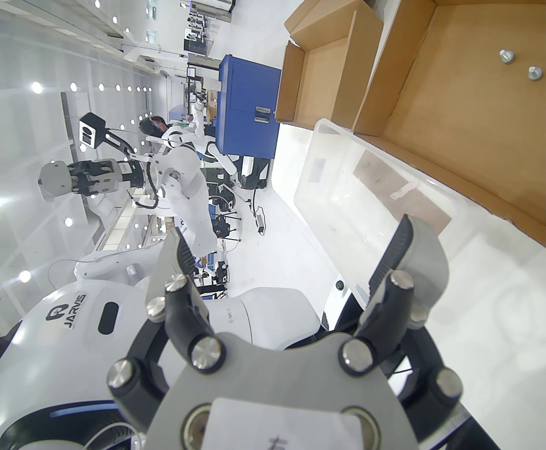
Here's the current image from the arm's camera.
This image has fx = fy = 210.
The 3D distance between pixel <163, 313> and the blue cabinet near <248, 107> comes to 1.52 meters.
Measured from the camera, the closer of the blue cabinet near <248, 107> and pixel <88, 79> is the blue cabinet near <248, 107>.
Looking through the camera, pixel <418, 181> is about 0.32 meters away.
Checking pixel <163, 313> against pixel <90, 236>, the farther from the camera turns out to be pixel <90, 236>.
